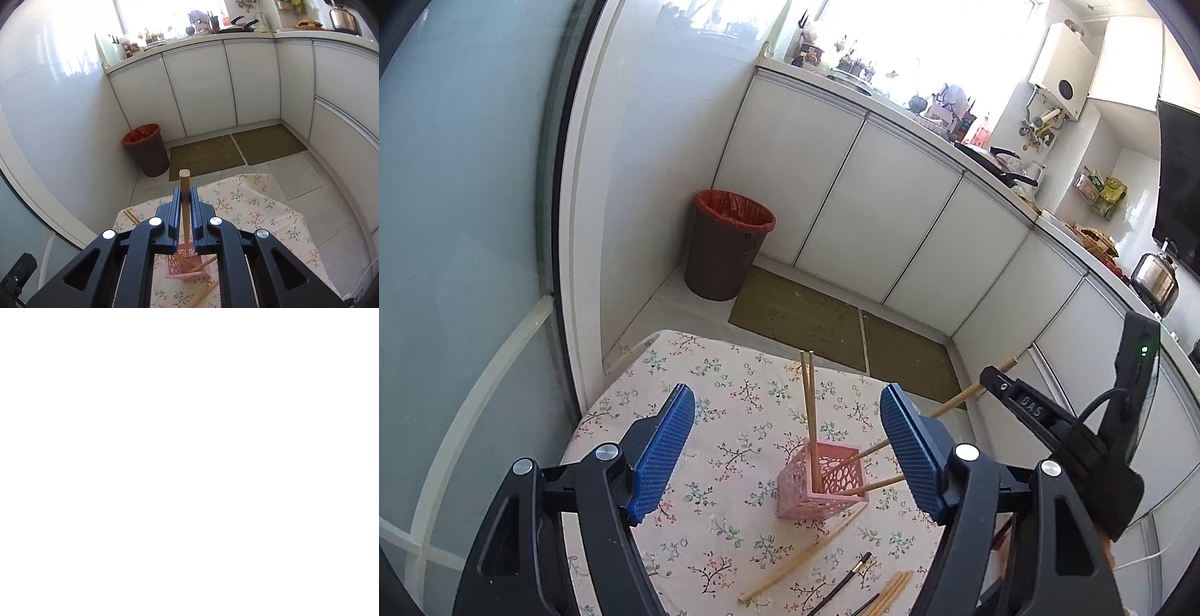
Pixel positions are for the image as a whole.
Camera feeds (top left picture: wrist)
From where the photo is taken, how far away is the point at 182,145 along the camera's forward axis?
3.975 ft

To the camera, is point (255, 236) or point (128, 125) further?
point (128, 125)

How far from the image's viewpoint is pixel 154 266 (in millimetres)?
303

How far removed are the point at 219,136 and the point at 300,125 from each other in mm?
649

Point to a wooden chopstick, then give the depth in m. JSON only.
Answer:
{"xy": [184, 196], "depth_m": 0.117}

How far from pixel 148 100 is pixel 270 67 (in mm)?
905

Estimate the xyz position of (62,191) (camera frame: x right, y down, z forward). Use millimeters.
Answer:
(-463, 138, 388)

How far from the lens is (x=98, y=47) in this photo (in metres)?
0.681

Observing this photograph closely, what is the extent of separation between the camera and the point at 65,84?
448mm

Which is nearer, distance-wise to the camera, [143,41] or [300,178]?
[300,178]

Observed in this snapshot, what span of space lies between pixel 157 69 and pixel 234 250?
1001 millimetres

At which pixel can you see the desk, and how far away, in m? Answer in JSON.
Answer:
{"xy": [272, 213], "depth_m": 0.347}

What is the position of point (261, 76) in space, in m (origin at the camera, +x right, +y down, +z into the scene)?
(0.510, -0.543, 0.869)

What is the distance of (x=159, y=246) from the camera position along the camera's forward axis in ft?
0.206

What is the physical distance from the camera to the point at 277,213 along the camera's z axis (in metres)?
0.344

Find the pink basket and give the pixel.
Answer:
(186, 270)

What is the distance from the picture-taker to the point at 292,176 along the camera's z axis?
2.305 feet

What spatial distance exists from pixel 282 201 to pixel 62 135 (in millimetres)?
1031

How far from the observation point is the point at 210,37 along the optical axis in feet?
2.339

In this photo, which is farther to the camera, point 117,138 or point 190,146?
point 190,146
